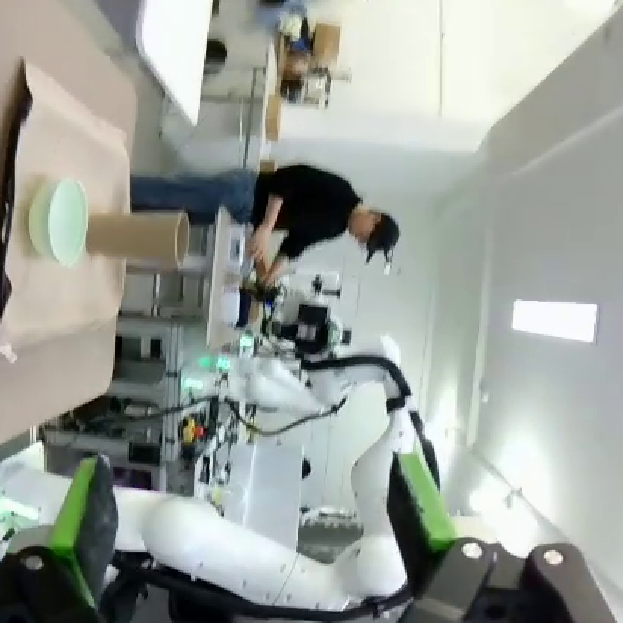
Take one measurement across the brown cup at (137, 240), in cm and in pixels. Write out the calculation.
Actual size ≈ 7.4 cm
Endpoints: (137, 213), (137, 260)
Apparent size = 260 - 213 = 47 px
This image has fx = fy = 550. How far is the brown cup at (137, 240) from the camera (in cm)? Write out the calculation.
Depth = focal length · actual size / apparent size = 550 · 7.4 / 47 = 86.6 cm
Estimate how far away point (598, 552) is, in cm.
195.0
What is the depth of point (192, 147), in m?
4.071
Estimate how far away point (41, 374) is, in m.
0.726
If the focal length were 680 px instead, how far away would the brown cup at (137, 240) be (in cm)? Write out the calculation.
Depth = focal length · actual size / apparent size = 680 · 7.4 / 47 = 107.1 cm
